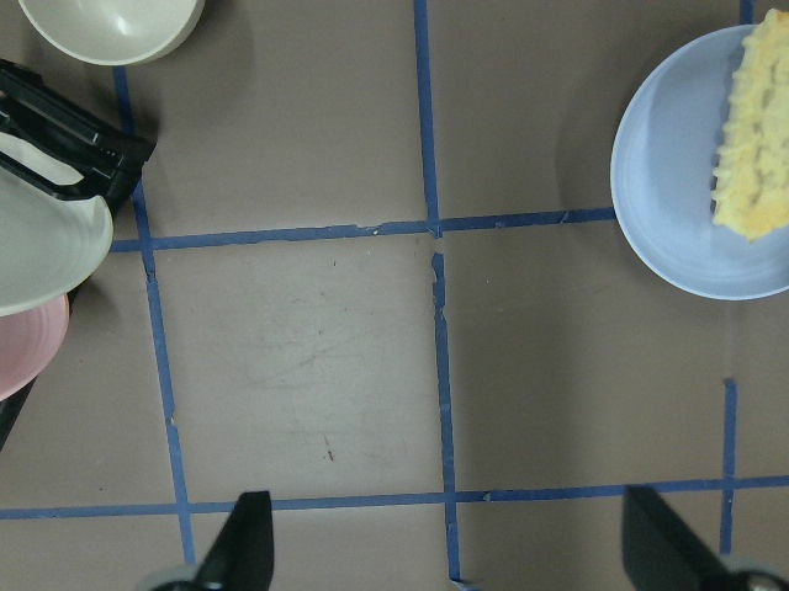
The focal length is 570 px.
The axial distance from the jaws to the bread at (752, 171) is 30 centimetres.
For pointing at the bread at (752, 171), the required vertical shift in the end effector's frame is up.
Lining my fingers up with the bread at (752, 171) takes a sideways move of 26 centimetres right.
